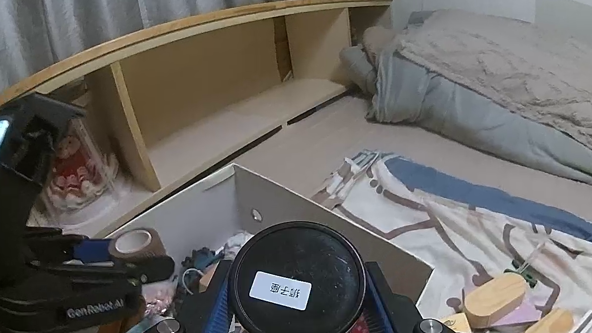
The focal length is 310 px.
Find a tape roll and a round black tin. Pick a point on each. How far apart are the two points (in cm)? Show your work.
Tape roll: pixel (137, 244), depth ≈ 19.9 cm
Round black tin: pixel (298, 291), depth ≈ 9.6 cm
Gap in the image plane ≈ 11.8 cm
Depth gap = 19.9 - 9.6 = 10.3 cm
Straight-line distance = sqrt(gap in the image plane^2 + depth gap^2) = sqrt(11.8^2 + 10.3^2) = 15.7 cm
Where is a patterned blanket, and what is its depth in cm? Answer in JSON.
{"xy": [520, 227], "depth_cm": 36.3}
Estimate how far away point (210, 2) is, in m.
0.741
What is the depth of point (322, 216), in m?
0.306
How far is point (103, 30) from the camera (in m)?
0.559
